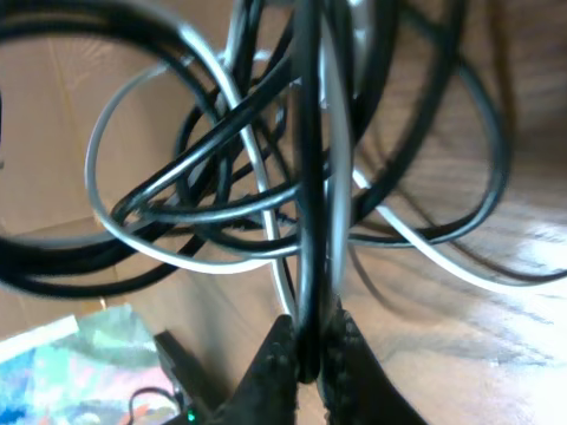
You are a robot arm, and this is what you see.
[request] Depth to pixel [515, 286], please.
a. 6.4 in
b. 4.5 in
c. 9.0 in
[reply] b
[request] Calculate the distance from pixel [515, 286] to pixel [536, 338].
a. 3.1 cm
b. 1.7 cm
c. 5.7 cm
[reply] b
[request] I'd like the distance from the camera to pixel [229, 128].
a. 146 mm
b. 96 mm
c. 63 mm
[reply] b
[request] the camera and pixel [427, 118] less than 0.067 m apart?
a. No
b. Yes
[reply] a
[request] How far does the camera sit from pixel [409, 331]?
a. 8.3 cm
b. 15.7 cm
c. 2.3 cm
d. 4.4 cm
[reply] b
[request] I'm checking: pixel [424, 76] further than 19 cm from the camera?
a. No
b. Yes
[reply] a
